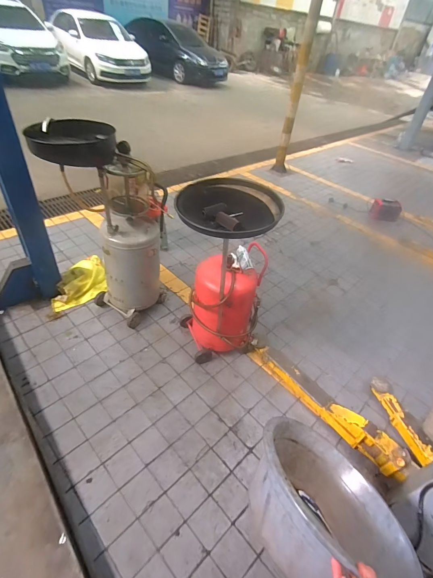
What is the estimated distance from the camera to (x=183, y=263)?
110.86 inches

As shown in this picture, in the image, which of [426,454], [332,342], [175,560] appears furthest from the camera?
[332,342]

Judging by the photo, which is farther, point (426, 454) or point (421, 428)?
point (421, 428)

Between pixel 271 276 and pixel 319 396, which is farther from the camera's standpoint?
pixel 271 276

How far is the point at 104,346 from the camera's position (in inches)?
79.67

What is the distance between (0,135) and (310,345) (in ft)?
7.554

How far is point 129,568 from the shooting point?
48.67 inches

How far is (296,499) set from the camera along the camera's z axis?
62.0cm

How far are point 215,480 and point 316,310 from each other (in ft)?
5.321

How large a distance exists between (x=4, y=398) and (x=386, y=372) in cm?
232.0

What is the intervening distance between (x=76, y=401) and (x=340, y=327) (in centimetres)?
200.0

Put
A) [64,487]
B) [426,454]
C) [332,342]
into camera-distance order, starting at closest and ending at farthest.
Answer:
[64,487], [426,454], [332,342]

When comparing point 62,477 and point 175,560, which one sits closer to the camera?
point 175,560

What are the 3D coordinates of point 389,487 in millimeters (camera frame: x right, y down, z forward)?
(876, 1003, 1537)

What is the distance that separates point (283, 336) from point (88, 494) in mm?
1544

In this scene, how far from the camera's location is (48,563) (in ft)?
3.681

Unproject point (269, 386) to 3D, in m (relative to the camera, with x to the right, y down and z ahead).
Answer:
(0.337, 0.623, 1.942)

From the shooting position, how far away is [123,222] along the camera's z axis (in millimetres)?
1826

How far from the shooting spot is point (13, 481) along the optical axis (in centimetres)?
131.1

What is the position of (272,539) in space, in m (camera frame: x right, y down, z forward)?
(0.122, 0.549, 0.665)

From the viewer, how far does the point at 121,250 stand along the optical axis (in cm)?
186.3

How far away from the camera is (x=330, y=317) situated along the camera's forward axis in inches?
101.59

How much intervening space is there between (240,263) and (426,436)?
145.6 cm
